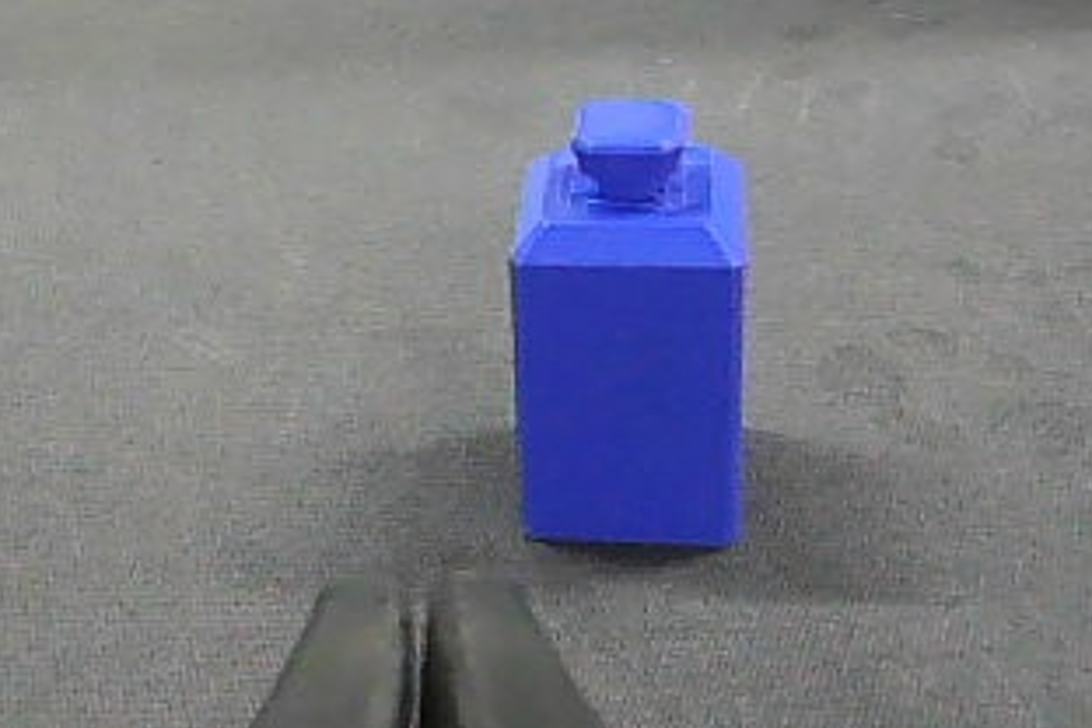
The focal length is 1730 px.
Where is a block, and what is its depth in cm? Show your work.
Location: (631, 344)
Opposite edges: (630, 99), (630, 544)
Span in pixels = 544 - 99 = 445 px
True span ≈ 9.3 cm
Distance from the camera = focal length × true span / span in pixels = 1730 × 9.3 / 445 = 36.2 cm
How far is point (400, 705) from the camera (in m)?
0.101
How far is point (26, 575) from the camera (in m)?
0.373
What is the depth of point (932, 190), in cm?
49.6
